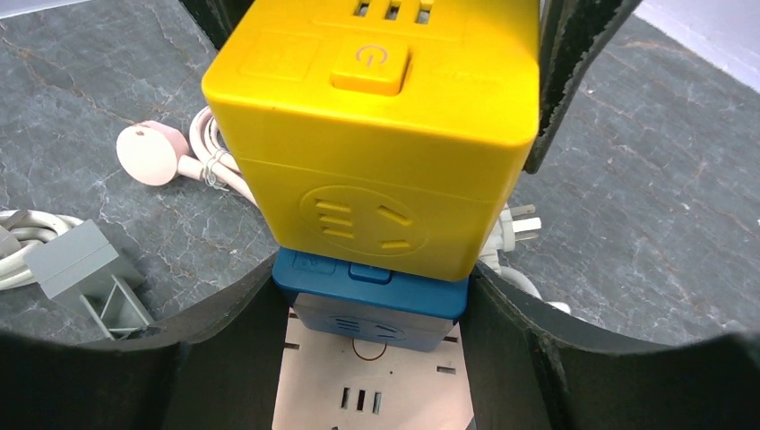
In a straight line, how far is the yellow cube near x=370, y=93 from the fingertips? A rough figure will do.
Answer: 0.09 m.
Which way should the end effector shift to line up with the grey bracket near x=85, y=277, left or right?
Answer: Left.
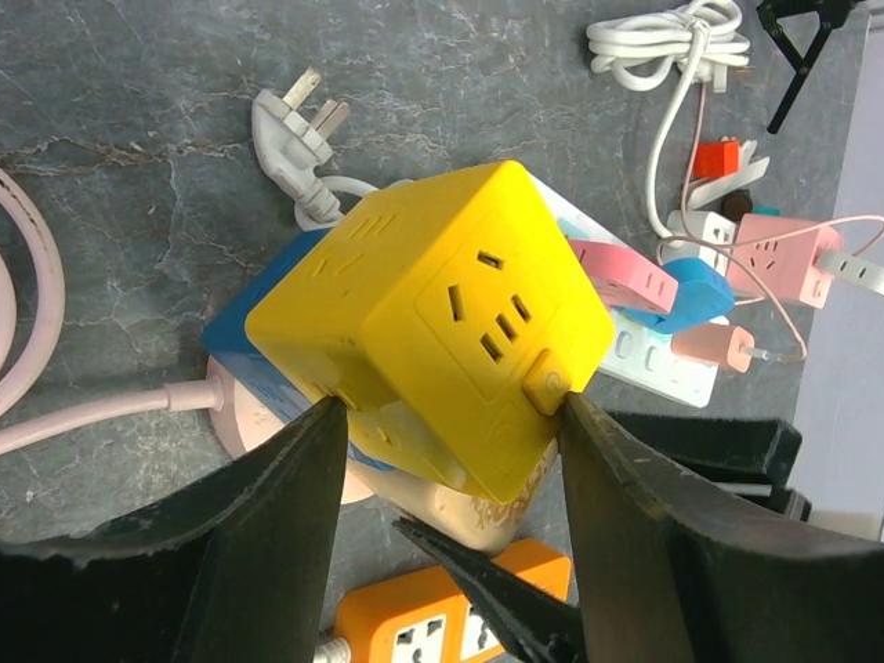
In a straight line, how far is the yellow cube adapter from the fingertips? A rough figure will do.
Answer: 0.04 m.
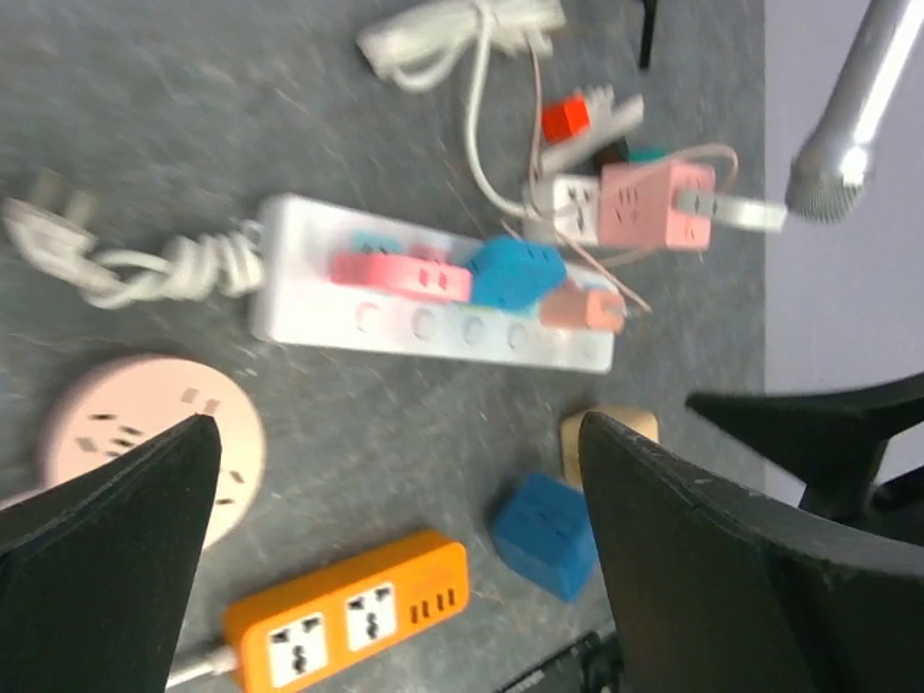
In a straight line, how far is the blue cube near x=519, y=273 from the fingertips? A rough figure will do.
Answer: 0.24 m.
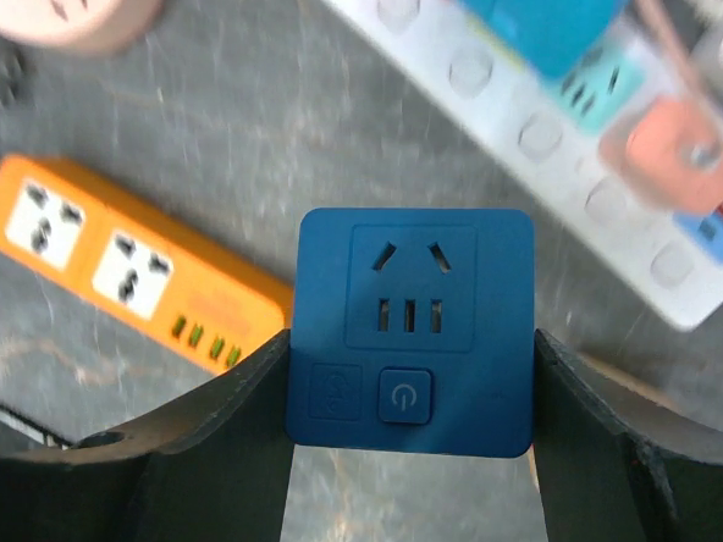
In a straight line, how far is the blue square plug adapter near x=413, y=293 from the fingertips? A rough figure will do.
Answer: 0.03 m.
